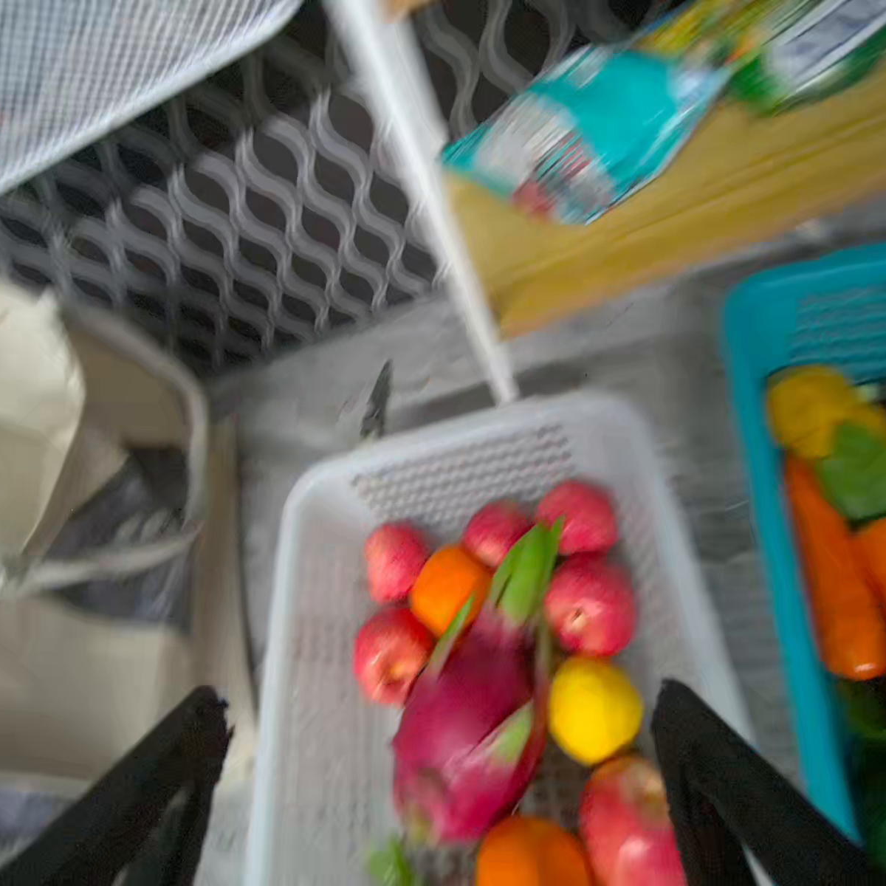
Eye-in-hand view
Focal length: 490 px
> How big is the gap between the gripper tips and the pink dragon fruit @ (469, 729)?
approximately 0.207 meters
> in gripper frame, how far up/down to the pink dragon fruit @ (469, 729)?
0.173 meters down
